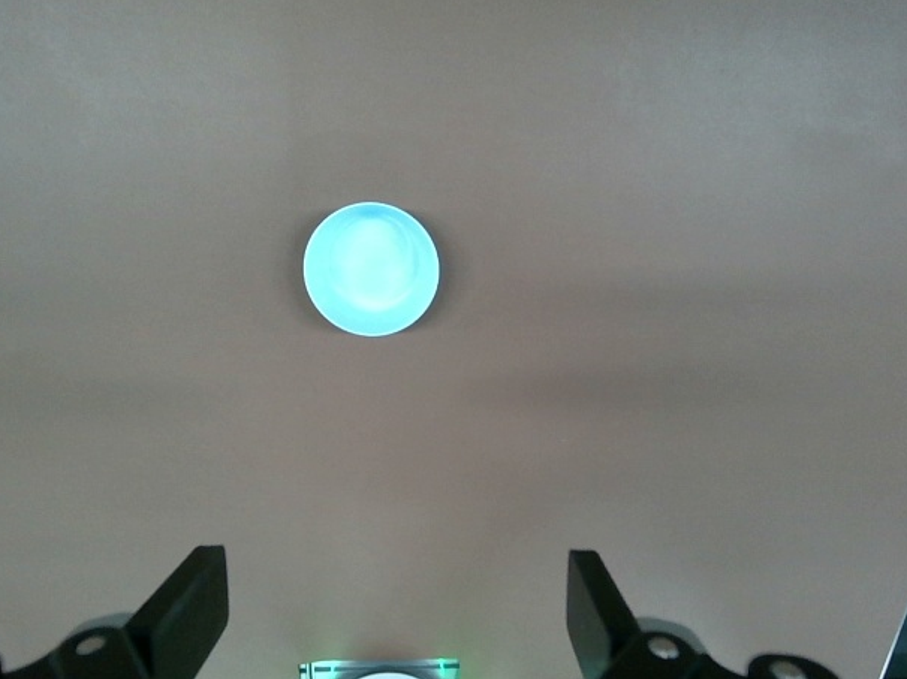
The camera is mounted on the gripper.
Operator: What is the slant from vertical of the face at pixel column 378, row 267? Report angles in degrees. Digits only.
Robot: 89
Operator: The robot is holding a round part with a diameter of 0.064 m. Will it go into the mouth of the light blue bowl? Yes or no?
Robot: Yes
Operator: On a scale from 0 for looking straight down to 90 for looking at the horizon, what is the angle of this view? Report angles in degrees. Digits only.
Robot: 17
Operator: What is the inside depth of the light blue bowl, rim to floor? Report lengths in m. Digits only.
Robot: 0.038
